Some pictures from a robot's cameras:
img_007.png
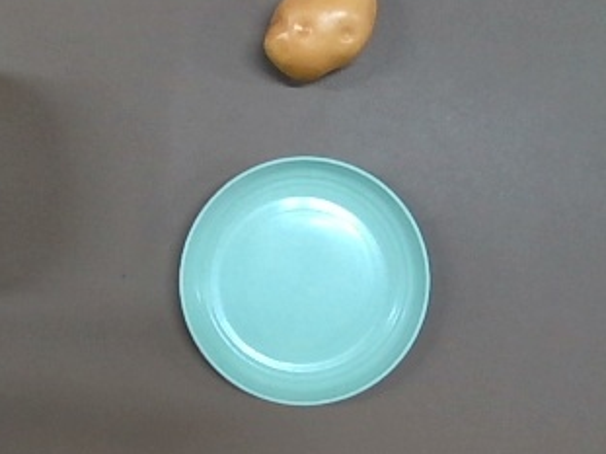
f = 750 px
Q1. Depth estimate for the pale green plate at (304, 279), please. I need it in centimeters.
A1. It's roughly 61.4 centimetres from the lens.

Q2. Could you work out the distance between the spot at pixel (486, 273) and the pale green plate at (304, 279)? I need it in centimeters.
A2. Close to 14.9 centimetres.

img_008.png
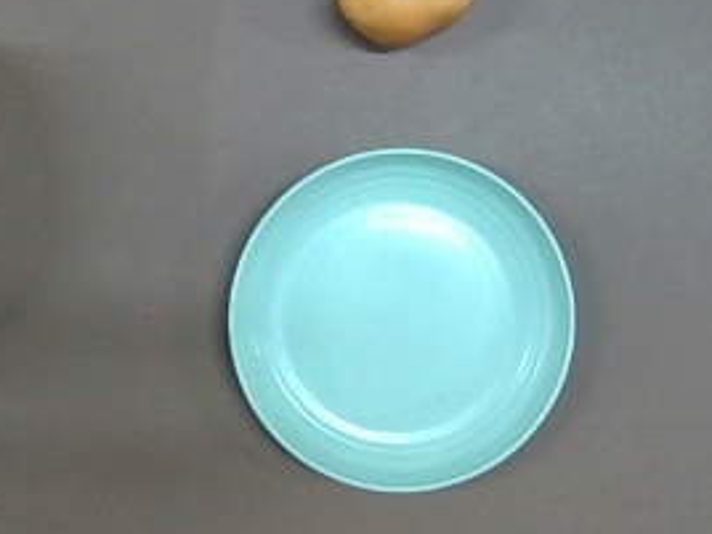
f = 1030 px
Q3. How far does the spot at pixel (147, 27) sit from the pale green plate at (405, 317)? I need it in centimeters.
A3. That's roughly 22.8 centimetres.

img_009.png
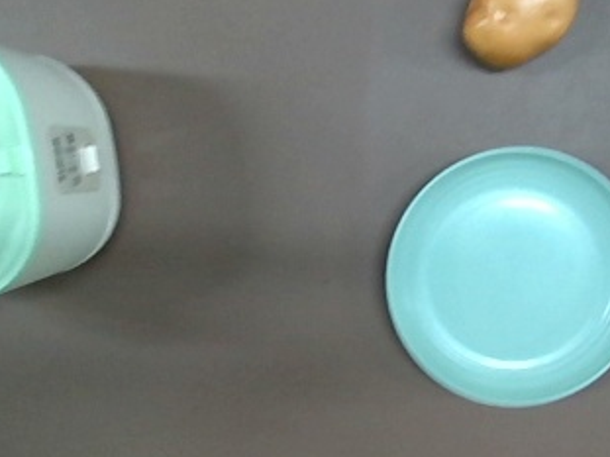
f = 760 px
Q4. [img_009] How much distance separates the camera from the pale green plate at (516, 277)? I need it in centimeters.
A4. Approximately 57.0 centimetres.

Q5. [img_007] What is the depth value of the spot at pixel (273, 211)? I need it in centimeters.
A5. 61.1 centimetres.

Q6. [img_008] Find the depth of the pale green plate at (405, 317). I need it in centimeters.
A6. It's roughly 60.5 centimetres from the lens.

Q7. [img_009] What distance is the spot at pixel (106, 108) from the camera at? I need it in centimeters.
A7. Around 62.2 centimetres.

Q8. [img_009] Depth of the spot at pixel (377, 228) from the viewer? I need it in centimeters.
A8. Somewhere near 59.3 centimetres.

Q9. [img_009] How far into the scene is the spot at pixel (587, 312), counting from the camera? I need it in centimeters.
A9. Close to 56.1 centimetres.

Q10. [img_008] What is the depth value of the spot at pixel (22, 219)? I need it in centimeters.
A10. I'd estimate 60.5 centimetres.

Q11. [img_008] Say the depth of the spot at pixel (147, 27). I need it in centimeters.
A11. It's 59.7 centimetres away.

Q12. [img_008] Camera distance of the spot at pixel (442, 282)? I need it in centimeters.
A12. Looks like 60.4 centimetres.

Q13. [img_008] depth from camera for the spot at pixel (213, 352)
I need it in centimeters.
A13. Estimated at 61.3 centimetres.

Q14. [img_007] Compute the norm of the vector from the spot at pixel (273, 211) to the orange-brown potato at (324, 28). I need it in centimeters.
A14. Roughly 14.4 centimetres.

